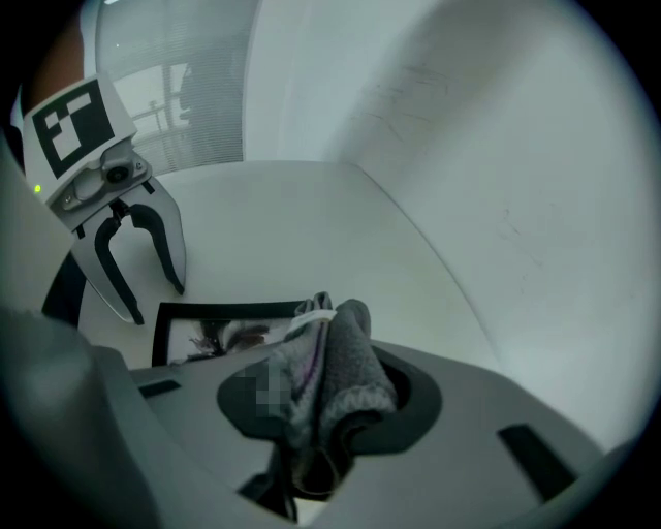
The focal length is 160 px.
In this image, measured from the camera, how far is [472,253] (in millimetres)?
225

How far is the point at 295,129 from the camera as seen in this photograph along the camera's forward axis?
0.709 m

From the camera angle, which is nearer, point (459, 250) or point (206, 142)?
point (459, 250)

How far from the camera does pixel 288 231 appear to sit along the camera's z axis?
21.5 centimetres

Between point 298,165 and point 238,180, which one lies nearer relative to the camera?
point 238,180

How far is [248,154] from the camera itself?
3.359 feet

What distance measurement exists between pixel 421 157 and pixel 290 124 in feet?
2.926

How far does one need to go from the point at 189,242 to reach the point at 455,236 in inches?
17.02

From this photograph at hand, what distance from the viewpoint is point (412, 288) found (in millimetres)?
218

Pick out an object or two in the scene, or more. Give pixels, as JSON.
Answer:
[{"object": "folded grey cloth", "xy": [334, 365]}]

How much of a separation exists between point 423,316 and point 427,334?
0.99 inches

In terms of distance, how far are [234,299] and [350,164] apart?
468 mm

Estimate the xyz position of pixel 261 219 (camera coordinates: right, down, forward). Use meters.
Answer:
(-0.104, -0.064, 0.216)

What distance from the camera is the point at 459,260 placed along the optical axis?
0.825 feet

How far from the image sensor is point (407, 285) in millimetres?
218

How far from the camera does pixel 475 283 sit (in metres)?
0.227

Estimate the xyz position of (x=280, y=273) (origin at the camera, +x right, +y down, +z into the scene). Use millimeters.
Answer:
(-60, 13, 178)

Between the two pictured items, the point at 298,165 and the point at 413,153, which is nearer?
the point at 413,153
